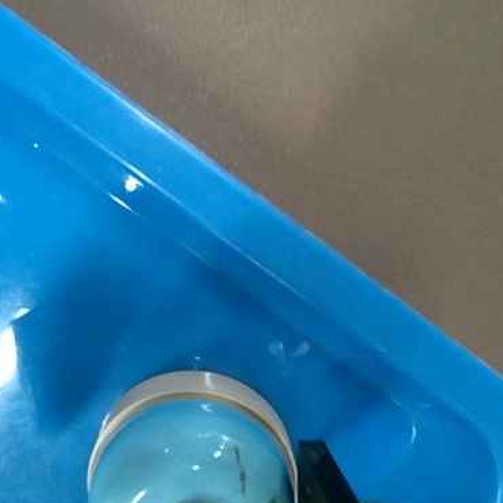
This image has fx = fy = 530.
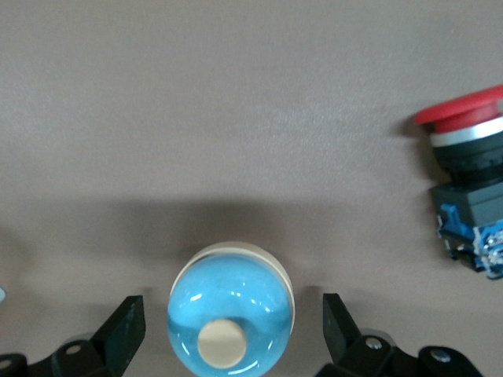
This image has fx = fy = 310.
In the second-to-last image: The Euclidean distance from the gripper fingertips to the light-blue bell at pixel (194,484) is 0.032 meters.
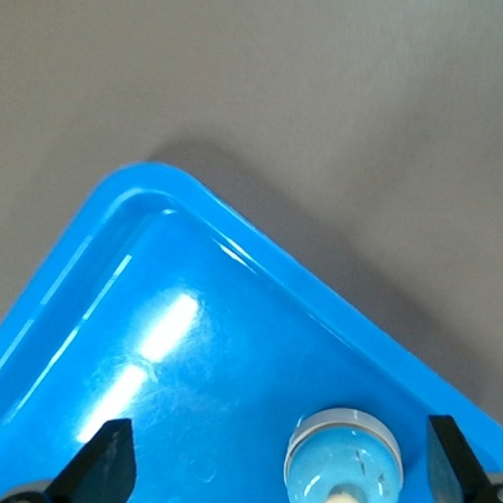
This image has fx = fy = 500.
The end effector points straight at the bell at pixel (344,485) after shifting 0.027 meters right and 0.068 meters down.
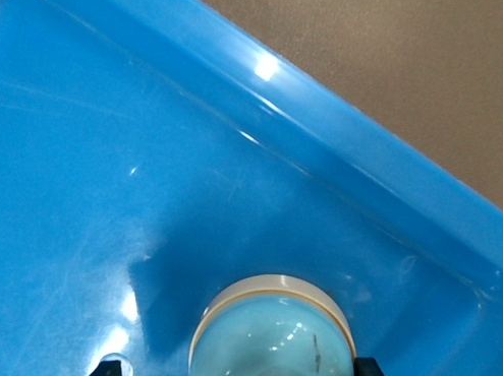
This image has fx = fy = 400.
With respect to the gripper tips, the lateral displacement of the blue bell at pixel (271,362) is 0.013 meters right.
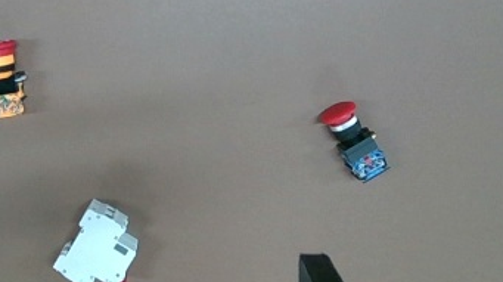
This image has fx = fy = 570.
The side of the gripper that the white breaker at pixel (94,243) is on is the left.
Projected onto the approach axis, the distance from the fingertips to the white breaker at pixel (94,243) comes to 0.400 meters.
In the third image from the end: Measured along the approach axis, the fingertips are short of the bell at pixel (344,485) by 0.073 meters.
